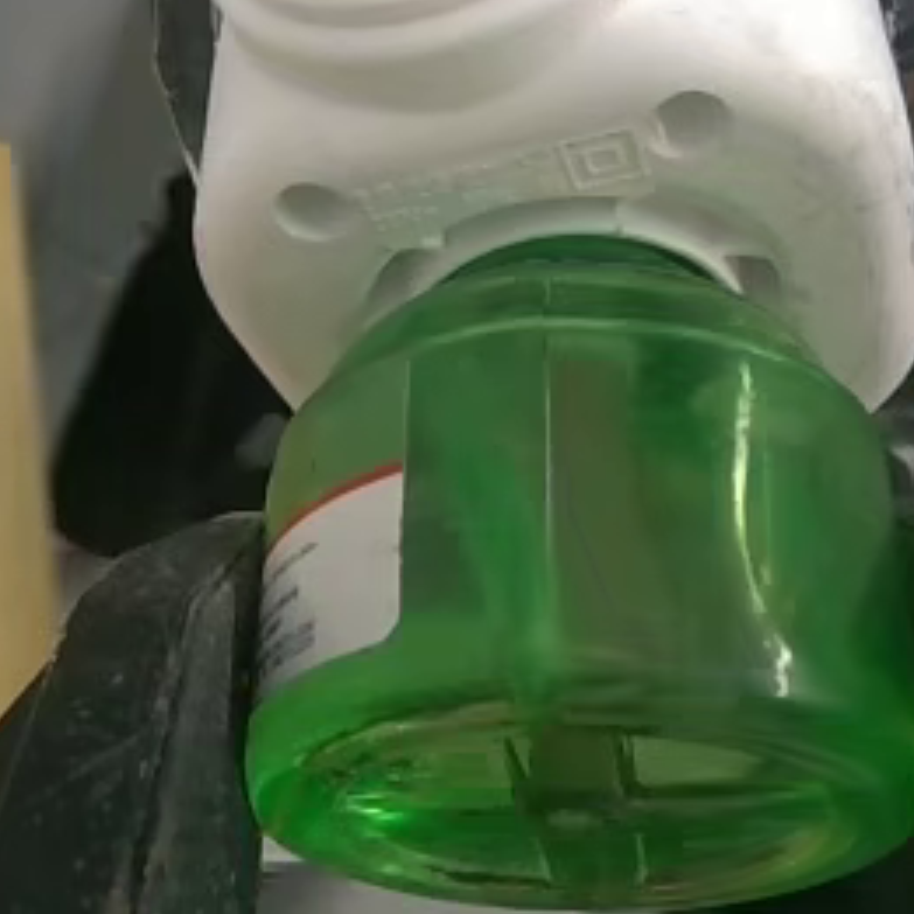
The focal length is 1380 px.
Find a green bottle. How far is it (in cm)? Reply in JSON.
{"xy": [586, 656], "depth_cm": 7.1}
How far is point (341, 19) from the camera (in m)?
0.086
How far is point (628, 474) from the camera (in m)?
0.077
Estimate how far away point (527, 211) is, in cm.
9.4
